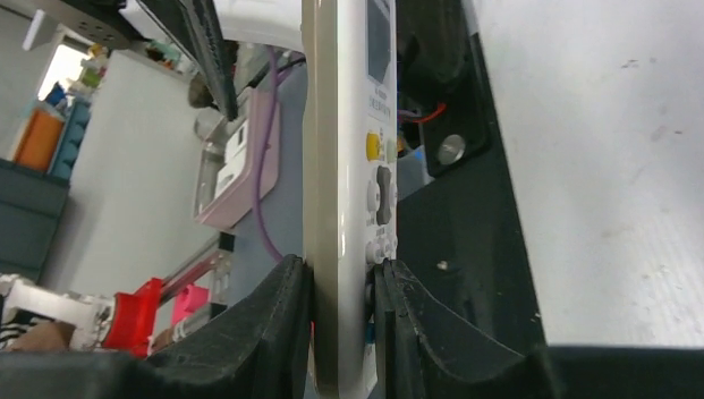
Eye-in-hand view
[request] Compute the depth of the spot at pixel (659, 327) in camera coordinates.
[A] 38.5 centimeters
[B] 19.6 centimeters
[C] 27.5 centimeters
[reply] C
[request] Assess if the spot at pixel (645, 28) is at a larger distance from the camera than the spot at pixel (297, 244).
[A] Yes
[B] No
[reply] B
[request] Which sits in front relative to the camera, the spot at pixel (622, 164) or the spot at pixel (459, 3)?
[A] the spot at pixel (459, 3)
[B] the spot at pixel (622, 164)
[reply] A
